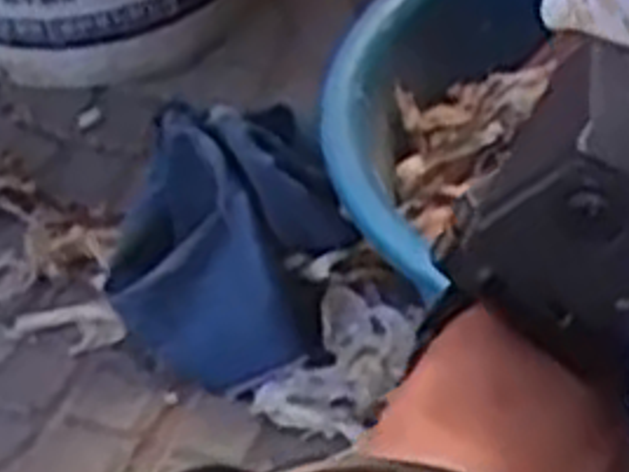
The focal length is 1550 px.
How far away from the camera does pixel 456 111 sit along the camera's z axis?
0.782m

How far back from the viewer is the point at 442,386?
0.279m

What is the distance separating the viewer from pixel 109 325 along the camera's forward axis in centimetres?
80.8

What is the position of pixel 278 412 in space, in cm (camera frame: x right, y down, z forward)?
(-1.8, 8.7, 76.4)

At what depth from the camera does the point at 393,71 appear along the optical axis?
765mm

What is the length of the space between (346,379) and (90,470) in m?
0.133

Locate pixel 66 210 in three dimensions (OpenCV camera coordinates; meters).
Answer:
(-0.140, -0.015, 0.869)

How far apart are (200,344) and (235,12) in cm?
25.8

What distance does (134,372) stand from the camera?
78.6 cm

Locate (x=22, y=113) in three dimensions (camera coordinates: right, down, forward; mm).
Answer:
(-177, -74, 933)

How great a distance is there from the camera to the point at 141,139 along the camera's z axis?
2.957ft

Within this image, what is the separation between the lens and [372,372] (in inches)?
29.89

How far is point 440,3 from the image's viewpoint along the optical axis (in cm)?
79.7

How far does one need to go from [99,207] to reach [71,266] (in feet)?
0.169

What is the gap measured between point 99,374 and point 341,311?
0.424ft

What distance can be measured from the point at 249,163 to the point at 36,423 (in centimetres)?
17.3

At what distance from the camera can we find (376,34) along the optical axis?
769 millimetres
